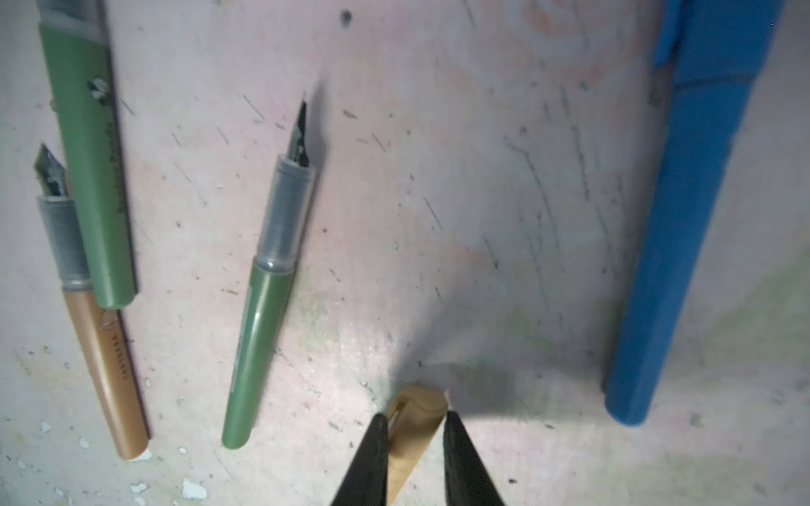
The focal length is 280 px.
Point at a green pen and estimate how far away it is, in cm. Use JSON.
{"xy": [293, 178], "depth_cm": 7.6}
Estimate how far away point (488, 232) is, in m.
0.080
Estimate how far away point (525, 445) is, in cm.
9.8
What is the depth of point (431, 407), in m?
0.092
